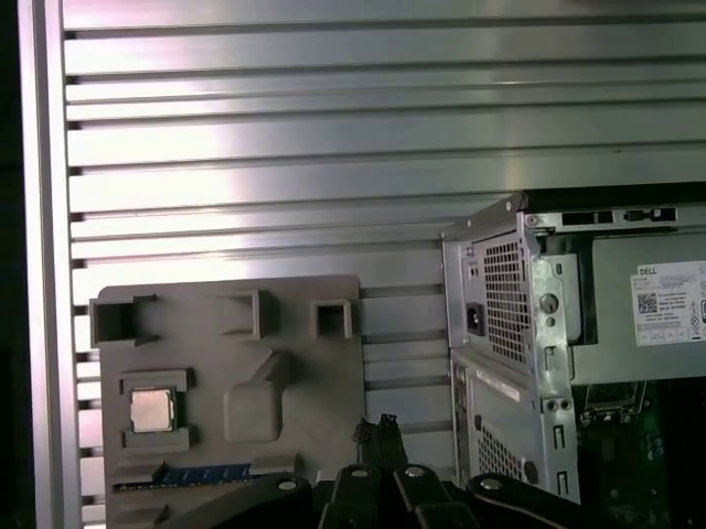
Input: Which sits in front relative to the camera, the surface at column 4, row 334 or the dark blue strip located at column 199, row 475? Reply in plain English.
Output: When the surface at column 4, row 334 and the dark blue strip located at column 199, row 475 are compared by distance to the camera, the closer is the dark blue strip located at column 199, row 475.
Input: What distance is the surface at column 392, row 362 from the camera at, in inches? Reply in plain English.
Output: In this image, the depth of the surface at column 392, row 362 is roughly 14.9 inches.
Input: Say which is nearer to the lens: the surface at column 457, row 410 or the surface at column 558, row 430. Reply in plain English.
Output: In the comparison between the surface at column 457, row 410 and the surface at column 558, row 430, the closer to the camera is the surface at column 558, row 430.
Input: Of the surface at column 600, row 222 and the surface at column 127, row 217, which is a longer way from the camera? Reply in plain English.
Output: Between the surface at column 600, row 222 and the surface at column 127, row 217, the more distant from the lens is the surface at column 127, row 217.
Input: I need the actual distance from the dark blue strip located at column 199, row 475 to the surface at column 600, row 222, not the on-screen one. (in inches) Reply in plain English.
Output: The vector from the dark blue strip located at column 199, row 475 to the surface at column 600, row 222 has a length of 13.3 inches.
Input: What's the depth of the surface at column 108, row 392 in this frame, in inches? Reply in plain English.
Output: The distance between the lens and the surface at column 108, row 392 is 14.1 inches.
